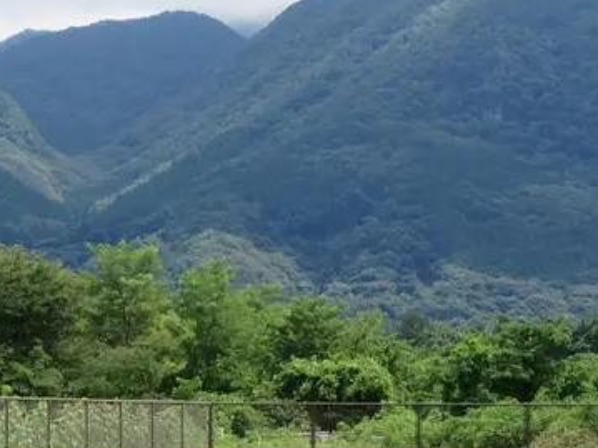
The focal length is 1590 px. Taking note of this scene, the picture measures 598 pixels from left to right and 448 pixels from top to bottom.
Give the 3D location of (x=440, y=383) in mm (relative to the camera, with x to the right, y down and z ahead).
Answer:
(6861, 7771, 78046)

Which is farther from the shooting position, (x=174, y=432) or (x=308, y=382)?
(x=308, y=382)

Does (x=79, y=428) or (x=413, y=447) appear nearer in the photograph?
(x=79, y=428)

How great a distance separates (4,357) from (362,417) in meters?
17.9

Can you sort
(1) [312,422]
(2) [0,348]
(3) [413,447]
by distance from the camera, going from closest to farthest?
(1) [312,422] → (3) [413,447] → (2) [0,348]

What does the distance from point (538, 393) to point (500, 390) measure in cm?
200

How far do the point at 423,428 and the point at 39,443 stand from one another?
22104mm

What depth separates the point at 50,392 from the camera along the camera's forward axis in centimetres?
7312

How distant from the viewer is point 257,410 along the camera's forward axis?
72895 mm

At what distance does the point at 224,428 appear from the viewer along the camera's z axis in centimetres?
7000

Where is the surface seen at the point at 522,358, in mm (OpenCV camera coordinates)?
(10315, 6247, 74601)

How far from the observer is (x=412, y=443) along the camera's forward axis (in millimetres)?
64836

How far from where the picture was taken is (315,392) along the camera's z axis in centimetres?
7687

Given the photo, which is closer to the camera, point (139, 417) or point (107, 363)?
point (139, 417)

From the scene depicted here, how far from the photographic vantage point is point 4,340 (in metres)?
78.0

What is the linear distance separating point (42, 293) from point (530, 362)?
78.4 ft

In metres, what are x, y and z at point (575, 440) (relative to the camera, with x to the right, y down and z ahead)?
(10.37, 8.14, 60.73)

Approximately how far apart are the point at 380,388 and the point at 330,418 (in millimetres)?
6737

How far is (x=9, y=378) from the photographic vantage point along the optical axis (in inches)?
2879

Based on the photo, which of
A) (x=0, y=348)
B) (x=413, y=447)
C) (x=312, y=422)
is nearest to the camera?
(x=312, y=422)

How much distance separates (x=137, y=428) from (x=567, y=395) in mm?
29110

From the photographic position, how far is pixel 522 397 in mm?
74816

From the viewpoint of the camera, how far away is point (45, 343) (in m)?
79.2
